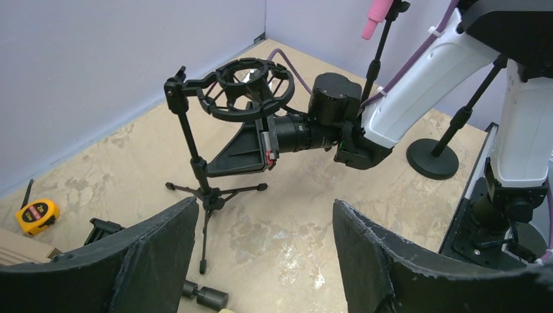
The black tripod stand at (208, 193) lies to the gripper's left.
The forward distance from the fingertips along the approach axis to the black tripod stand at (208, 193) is 7.0 inches.
